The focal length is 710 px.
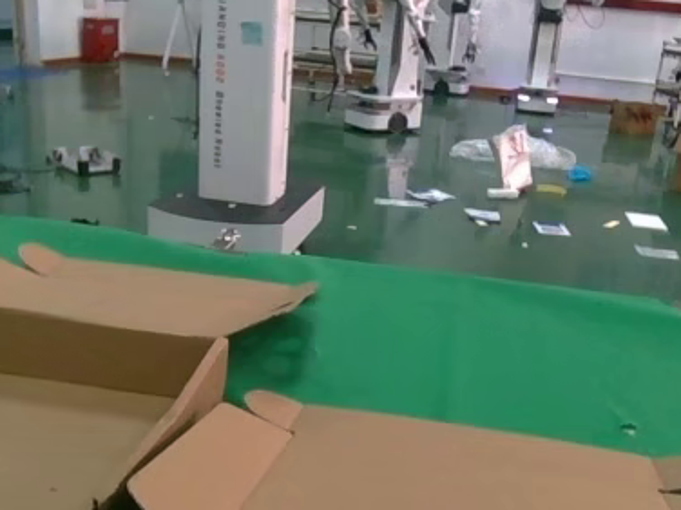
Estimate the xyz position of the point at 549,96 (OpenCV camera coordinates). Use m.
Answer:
(1.977, -1.498, 6.636)

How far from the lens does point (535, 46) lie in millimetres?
6537

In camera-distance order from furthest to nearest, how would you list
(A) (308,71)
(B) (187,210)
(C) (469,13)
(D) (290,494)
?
(C) (469,13), (A) (308,71), (B) (187,210), (D) (290,494)

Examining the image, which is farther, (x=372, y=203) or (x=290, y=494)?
(x=372, y=203)

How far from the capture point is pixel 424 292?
2.376 ft

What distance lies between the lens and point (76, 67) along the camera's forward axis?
7.030 meters

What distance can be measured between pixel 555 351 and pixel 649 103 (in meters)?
6.297

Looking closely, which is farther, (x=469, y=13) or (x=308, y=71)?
(x=469, y=13)

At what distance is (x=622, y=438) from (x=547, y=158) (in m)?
4.677

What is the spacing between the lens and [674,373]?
1.949 feet

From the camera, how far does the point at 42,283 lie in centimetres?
64.7

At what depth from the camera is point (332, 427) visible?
47.8 centimetres

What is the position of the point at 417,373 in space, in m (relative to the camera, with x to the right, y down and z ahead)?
(0.062, 0.095, 0.569)

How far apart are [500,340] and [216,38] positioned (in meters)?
2.121

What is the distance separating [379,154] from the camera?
4.946 metres

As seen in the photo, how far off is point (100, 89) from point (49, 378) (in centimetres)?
640.5

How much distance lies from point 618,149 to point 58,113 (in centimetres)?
442.1

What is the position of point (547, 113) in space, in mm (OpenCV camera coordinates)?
(1970, -1351, 6674)

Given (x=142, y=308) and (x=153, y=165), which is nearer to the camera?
(x=142, y=308)

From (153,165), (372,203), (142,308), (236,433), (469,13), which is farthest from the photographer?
(469,13)

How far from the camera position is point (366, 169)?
4.524 metres

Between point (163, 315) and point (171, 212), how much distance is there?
2020 mm

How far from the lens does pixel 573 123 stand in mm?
6357
